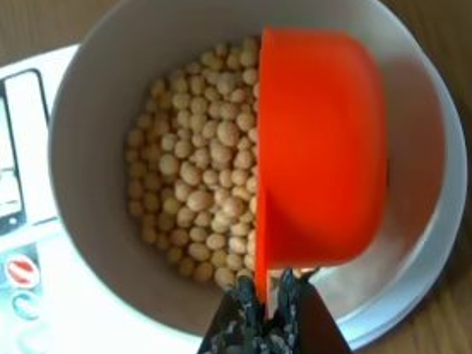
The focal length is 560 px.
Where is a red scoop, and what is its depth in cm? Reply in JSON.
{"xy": [322, 147], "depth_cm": 12.1}
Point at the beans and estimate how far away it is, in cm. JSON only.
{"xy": [200, 180], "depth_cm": 19.6}
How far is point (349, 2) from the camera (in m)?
0.18
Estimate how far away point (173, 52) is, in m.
0.21
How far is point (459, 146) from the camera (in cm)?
20.8
